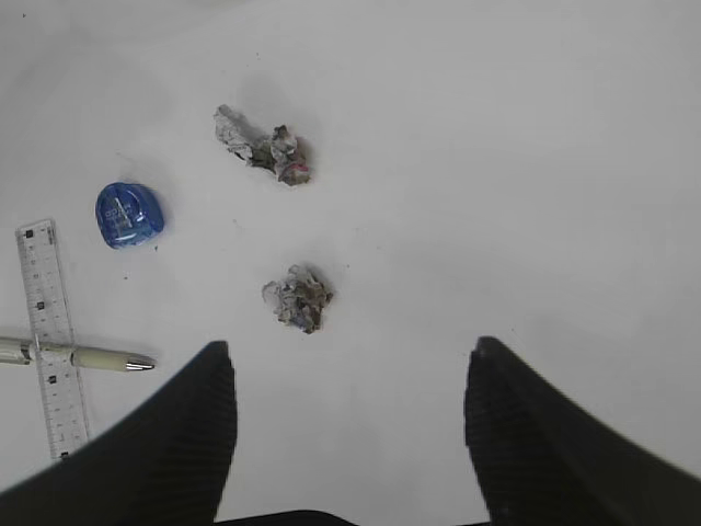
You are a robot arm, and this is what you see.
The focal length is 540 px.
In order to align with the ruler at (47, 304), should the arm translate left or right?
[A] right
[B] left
B
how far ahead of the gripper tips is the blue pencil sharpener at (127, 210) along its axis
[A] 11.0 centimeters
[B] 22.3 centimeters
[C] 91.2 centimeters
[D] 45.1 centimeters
B
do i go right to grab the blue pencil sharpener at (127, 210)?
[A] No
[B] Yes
A
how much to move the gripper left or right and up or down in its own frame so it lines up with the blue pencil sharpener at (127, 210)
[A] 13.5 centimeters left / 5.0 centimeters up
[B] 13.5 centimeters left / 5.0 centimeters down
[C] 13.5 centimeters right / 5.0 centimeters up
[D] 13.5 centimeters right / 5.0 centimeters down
B
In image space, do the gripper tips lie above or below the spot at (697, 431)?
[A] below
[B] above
B
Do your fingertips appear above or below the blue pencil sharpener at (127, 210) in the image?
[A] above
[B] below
B
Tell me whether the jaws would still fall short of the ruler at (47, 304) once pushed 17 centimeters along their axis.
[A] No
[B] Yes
B
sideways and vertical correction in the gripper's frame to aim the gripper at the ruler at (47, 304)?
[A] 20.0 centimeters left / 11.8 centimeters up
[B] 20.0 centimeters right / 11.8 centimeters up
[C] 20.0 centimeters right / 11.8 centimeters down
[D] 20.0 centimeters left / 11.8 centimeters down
D
